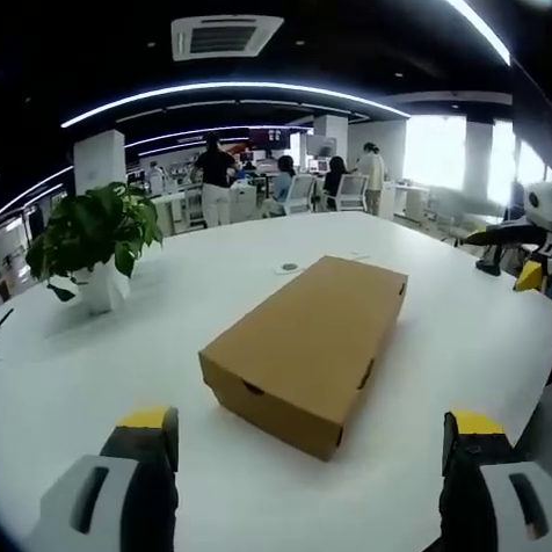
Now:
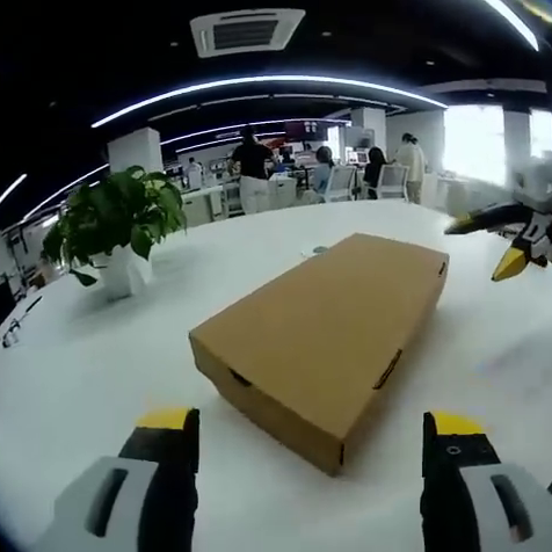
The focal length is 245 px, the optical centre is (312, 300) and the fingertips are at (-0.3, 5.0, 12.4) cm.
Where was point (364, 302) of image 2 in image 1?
[341, 324]
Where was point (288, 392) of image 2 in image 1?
[293, 395]
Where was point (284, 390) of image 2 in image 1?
[289, 393]
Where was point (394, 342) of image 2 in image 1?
[367, 353]
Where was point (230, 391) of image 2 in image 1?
[232, 399]
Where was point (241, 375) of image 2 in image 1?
[255, 385]
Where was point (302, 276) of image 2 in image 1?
[287, 299]
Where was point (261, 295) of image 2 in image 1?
[256, 317]
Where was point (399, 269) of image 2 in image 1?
[366, 294]
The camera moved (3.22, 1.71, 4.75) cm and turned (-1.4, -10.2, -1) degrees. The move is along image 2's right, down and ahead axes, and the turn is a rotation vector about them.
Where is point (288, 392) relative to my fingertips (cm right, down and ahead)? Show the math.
Match in image 1: (293, 395)
Lens distortion: small
With the camera's turn undone = (293, 395) rotated by (1.4, 10.2, 1) degrees = (335, 388)
Shift in x = 335 − 288 = 47 px
Pixels from centre = 335 − 312 = 23 px
Depth = (focal length × move right − pixels from centre × move ahead) ÷ shift = (245 × 3.22 − 23 × 4.75) ÷ 47 = (788.9 − 109.25) ÷ 47 = 679.65 ÷ 47 = 14.5 cm
Right of the camera ≈ -1.5 cm
Down from the camera ≈ 5.7 cm
Offset = (right, down, depth) − fingertips = (-1.5, 5.7, 14.5) − (-0.3, 5.0, 12.4) = (-1.2, 0.7, 2.1) cm
Between the fingers? no
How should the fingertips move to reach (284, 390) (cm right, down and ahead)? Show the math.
Match in image 1: (289, 393)
Lens distortion: small
With the camera's turn undone = (289, 393) rotated by (1.4, 10.2, 1) degrees = (331, 386)
Shift in x = 331 − 284 = 47 px
Pixels from centre = 331 − 312 = 19 px
Depth = (focal length × move right − pixels from centre × move ahead) ÷ shift = (245 × 3.22 − 19 × 4.75) ÷ 47 = (788.9 − 90.25) ÷ 47 = 698.65 ÷ 47 = 14.9 cm
Right of the camera ≈ -1.8 cm
Down from the camera ≈ 5.7 cm
Offset = (right, down, depth) − fingertips = (-1.8, 5.7, 14.9) − (-0.3, 5.0, 12.4) = (-1.5, 0.7, 2.5) cm
Between the fingers? no
